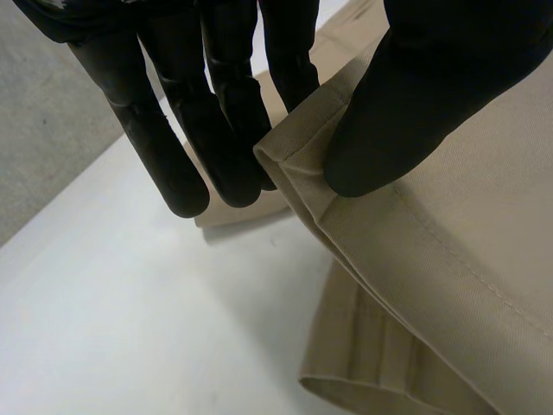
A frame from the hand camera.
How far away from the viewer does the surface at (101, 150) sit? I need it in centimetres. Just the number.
63.7

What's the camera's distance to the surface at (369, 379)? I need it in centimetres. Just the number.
15.4

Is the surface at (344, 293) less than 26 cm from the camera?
yes

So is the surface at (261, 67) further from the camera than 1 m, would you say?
no

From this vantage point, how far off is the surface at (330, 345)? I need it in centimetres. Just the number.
16.7

